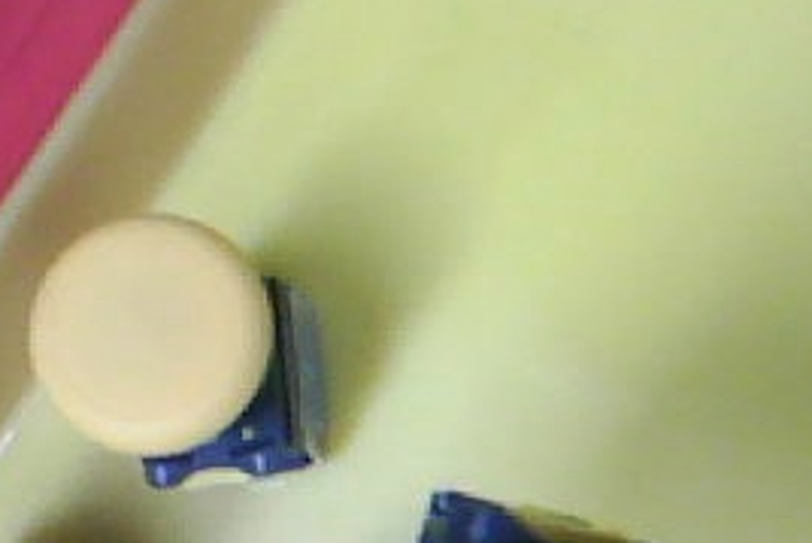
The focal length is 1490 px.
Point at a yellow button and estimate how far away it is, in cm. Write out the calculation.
Position in the image: (153, 307)
Opposite edges: (68, 249), (236, 416)
Size in the image = √((236 − 68)² + (416 − 249)²) = 237 px
Real size ≈ 3.9 cm
Depth = focal length × real size ÷ size in the image = 1490 × 3.9 ÷ 237 = 24.5 cm
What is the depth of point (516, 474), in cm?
30.6
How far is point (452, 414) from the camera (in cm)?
30.9
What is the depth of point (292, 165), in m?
0.319
